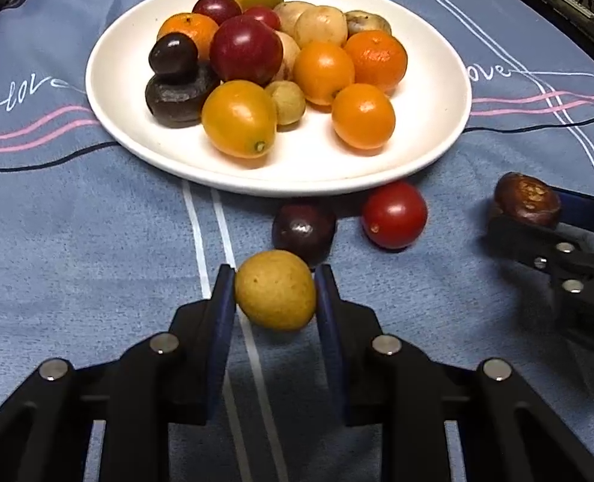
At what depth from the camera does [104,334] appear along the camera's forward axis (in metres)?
0.140

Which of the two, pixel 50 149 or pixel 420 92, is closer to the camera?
pixel 50 149

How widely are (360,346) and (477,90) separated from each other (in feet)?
0.845

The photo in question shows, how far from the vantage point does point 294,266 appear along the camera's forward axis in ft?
0.382

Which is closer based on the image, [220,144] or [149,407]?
[149,407]

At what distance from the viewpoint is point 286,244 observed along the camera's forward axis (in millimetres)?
156

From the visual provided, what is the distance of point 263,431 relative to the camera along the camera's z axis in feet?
0.425

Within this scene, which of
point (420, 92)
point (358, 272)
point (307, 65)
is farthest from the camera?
point (420, 92)

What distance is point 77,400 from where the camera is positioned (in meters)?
0.065

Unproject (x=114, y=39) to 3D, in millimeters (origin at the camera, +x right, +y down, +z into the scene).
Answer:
(-128, -137, 207)

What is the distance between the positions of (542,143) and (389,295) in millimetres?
188

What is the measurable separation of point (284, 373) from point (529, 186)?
14.6 cm

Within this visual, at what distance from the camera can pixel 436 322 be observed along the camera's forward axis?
161mm

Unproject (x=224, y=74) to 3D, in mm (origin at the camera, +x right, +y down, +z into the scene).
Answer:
(-38, -87, 179)

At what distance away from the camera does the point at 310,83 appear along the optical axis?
0.644ft

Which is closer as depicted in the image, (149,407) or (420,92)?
(149,407)

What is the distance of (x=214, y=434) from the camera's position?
0.416ft

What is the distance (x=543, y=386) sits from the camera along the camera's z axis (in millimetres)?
142

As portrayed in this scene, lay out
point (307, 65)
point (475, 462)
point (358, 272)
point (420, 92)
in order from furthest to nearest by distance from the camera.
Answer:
point (420, 92) → point (307, 65) → point (358, 272) → point (475, 462)

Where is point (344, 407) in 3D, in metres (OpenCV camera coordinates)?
(0.011, 0.037, 0.075)

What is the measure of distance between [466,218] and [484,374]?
138 millimetres

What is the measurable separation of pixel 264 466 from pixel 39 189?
181mm

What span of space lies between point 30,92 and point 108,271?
0.156m
